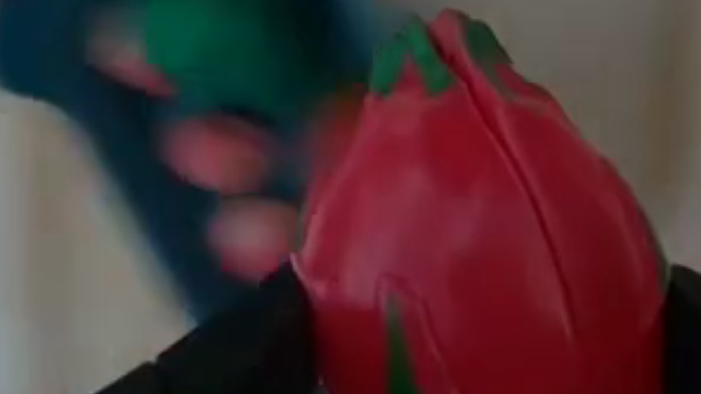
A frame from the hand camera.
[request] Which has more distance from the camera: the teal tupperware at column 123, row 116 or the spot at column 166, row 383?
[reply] The teal tupperware at column 123, row 116
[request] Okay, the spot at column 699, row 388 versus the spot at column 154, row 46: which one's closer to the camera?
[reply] The spot at column 699, row 388
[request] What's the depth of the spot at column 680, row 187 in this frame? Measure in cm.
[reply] 20.6 cm
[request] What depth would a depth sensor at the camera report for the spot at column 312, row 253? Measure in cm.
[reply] 9.5 cm
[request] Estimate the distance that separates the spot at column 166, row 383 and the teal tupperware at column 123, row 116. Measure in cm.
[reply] 18.9 cm
